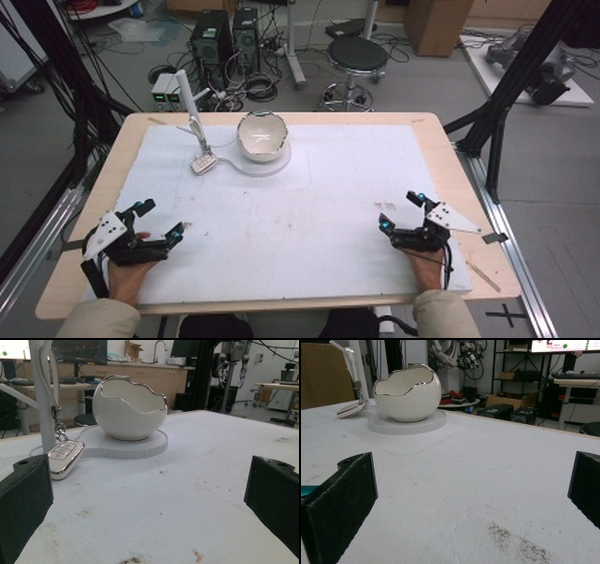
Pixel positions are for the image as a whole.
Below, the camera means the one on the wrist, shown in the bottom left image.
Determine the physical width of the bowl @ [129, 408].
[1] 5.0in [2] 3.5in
[1] 5.0in
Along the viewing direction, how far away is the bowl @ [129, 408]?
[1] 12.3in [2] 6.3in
[1] 12.3in
